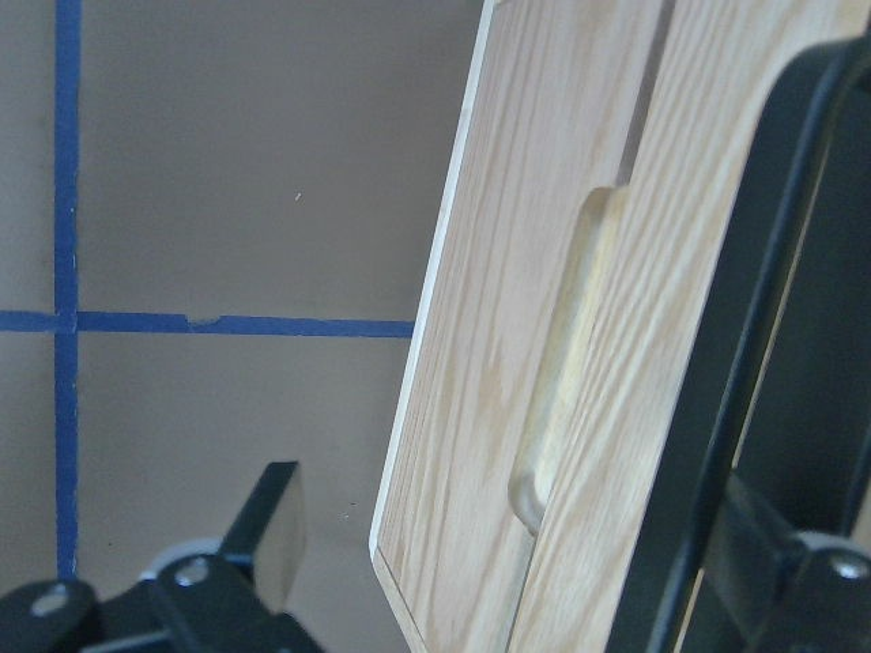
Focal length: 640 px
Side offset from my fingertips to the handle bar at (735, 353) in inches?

Right: 1.7 in.

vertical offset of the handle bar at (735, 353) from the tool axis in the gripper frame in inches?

Up: 1.6 in.

